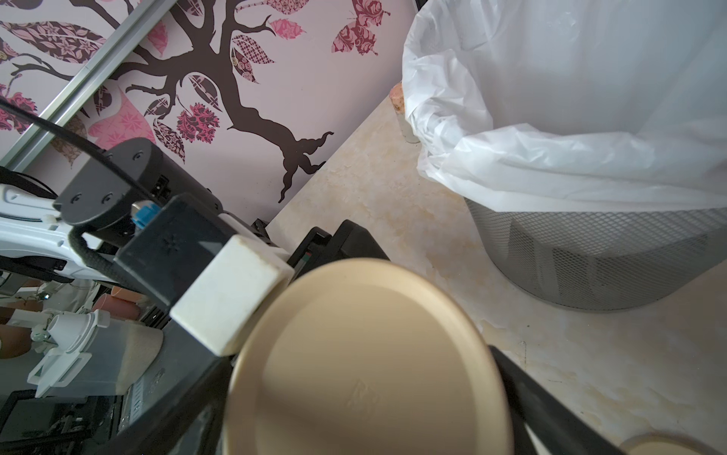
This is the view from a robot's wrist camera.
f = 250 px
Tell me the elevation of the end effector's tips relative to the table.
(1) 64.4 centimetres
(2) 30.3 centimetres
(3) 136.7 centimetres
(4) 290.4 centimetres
(2) 30.3 centimetres
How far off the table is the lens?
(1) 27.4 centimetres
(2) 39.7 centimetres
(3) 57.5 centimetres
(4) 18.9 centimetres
(2) 39.7 centimetres
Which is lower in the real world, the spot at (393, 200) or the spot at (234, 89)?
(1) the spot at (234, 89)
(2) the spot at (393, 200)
(2) the spot at (393, 200)
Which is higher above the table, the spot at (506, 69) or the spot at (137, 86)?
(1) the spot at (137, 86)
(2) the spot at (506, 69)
(1) the spot at (137, 86)
